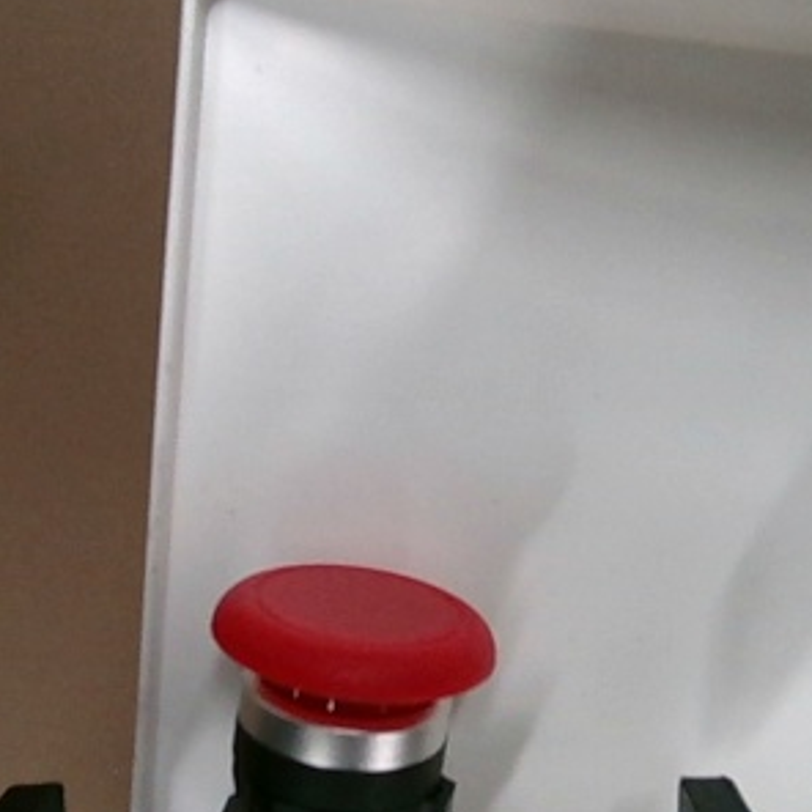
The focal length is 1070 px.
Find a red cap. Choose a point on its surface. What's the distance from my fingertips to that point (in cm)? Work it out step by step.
Where the fingertips would meet: pixel (372, 802), depth ≈ 16.4 cm
Red cap: pixel (371, 637), depth ≈ 13.8 cm
Forward = object depth - fingertip depth = 13.8 - 16.4 = -2.6 cm
Right of the fingertips ≈ 0.2 cm
Down from the fingertips ≈ -3.1 cm
Distance = √(forward² + right² + down²) = √((-2.6)² + 0.2² + (-3.1)²) = 4.1 cm
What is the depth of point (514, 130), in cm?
15.5
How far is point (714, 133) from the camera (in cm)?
15.8
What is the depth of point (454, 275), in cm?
15.7
